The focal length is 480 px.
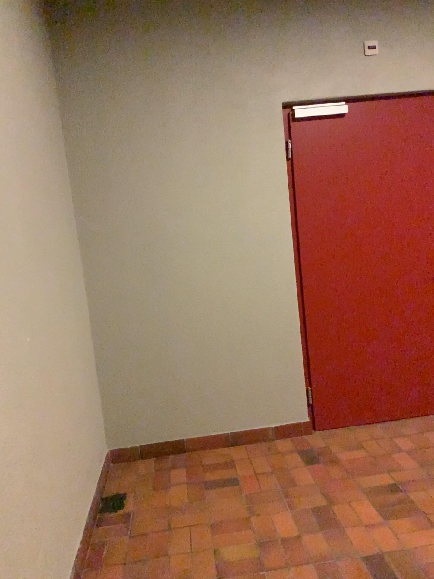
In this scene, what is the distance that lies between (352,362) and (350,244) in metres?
0.80

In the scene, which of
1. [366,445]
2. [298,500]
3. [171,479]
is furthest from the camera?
[366,445]

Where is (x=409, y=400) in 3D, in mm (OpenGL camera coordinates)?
(1351, -819, -3359)

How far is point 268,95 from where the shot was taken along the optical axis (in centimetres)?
302

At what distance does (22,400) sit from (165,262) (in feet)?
5.05

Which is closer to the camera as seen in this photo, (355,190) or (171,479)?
(171,479)

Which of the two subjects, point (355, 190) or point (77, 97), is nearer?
point (77, 97)

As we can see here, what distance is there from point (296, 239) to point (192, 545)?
1.88 meters

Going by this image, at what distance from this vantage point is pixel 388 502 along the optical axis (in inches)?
93.8

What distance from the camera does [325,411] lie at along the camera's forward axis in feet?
10.8

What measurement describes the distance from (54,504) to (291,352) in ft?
5.85

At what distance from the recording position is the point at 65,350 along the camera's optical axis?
7.60 feet

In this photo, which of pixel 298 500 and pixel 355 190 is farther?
pixel 355 190

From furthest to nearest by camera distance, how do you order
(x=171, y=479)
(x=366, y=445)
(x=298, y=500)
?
(x=366, y=445)
(x=171, y=479)
(x=298, y=500)

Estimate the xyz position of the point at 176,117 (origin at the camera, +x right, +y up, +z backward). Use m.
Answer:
(-0.25, 1.03, -2.98)

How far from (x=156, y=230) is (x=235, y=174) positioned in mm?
616

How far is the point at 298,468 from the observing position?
2807mm

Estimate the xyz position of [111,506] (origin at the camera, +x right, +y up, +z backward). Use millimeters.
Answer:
(-567, -1204, -2588)

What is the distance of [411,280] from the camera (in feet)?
10.7

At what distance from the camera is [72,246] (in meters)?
2.80

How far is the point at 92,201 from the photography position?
9.76 feet

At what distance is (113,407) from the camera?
3.13 meters

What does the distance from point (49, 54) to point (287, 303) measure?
206cm
